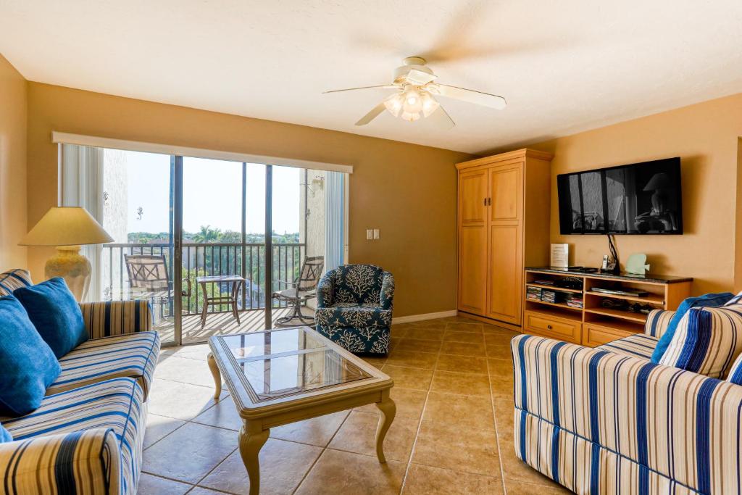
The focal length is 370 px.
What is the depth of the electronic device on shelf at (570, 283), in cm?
388.7
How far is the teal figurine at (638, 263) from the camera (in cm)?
356.2
